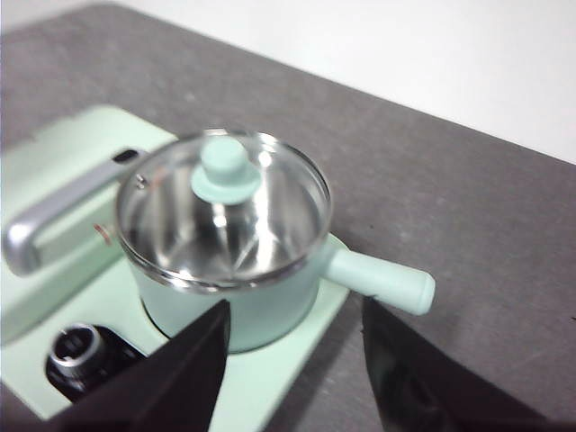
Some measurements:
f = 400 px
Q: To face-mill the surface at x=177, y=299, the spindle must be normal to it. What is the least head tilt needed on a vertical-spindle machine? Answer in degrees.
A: 89
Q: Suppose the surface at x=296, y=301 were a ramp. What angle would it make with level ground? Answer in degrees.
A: 88
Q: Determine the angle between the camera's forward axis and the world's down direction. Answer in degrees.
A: 45
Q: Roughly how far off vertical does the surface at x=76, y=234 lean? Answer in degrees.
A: 62
